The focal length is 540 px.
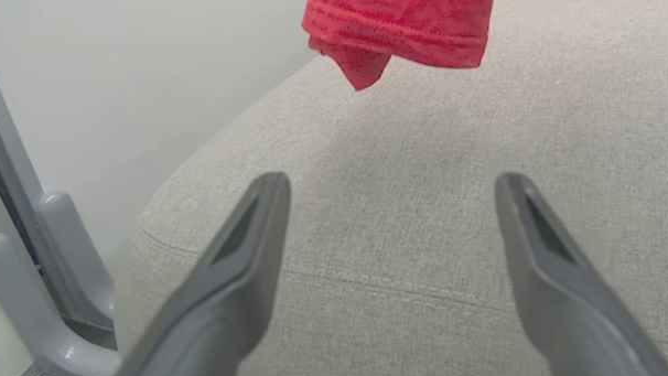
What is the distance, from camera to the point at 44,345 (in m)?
0.66

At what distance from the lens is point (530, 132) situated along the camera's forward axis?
34.8 cm

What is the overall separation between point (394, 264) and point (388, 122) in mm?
132

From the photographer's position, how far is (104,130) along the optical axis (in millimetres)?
705

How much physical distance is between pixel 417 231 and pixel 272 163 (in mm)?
132

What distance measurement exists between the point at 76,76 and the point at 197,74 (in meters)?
0.21

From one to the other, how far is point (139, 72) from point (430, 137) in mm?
507

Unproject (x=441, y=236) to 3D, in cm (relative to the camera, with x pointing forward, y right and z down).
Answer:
(29.9, 6.1, 2.7)

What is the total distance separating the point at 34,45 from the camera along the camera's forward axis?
607mm

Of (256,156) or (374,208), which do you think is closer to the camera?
(374,208)

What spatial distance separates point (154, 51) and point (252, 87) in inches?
9.35

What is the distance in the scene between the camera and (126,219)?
29.79 inches

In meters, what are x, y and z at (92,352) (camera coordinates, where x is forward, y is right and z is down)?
(0.669, -0.275, 0.188)

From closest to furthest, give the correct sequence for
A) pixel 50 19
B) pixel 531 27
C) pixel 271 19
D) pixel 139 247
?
pixel 139 247
pixel 531 27
pixel 50 19
pixel 271 19

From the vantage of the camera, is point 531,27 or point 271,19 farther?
point 271,19

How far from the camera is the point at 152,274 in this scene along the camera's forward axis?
14.78 inches

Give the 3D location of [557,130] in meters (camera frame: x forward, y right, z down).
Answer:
(0.344, 0.150, -0.038)

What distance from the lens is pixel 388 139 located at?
1.240 feet

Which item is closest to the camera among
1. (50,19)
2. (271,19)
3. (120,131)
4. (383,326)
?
(383,326)

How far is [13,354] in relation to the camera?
2.082ft

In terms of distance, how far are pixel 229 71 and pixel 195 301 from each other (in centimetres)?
86.7

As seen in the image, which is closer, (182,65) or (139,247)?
(139,247)

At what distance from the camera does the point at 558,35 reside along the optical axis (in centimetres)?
48.5
